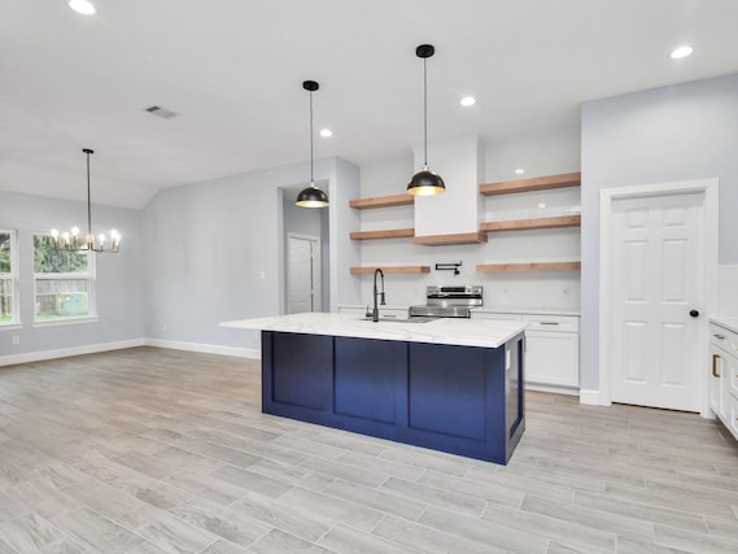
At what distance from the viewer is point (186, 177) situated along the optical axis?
661 cm

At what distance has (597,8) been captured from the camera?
8.13ft

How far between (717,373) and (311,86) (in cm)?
404

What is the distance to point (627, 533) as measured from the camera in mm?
1878

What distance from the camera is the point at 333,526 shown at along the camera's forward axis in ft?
6.65

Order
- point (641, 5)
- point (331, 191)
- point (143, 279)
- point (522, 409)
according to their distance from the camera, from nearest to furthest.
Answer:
point (641, 5), point (522, 409), point (331, 191), point (143, 279)

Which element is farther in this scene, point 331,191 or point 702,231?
point 331,191

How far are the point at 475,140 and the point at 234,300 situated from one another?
4264mm

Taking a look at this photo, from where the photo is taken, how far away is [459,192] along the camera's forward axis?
15.8 feet

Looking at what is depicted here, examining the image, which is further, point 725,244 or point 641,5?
point 725,244

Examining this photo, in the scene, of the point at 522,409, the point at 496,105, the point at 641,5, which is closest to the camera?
the point at 641,5

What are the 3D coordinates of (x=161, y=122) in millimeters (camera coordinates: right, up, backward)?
(-2185, 1630, -4398)

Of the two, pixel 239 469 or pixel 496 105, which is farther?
pixel 496 105

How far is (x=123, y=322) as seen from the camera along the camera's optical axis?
7491 mm

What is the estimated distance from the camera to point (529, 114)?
4.14 metres

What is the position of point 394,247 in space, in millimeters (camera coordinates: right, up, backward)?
(372, 421, -5744)

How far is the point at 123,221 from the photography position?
7455 millimetres

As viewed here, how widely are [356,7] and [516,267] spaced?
3.18m

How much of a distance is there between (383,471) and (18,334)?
6424 mm

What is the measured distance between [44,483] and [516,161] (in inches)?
202

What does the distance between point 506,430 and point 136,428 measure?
9.60 feet

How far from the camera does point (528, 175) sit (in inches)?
189

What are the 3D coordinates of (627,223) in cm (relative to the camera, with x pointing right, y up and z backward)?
(237, 49, -365)
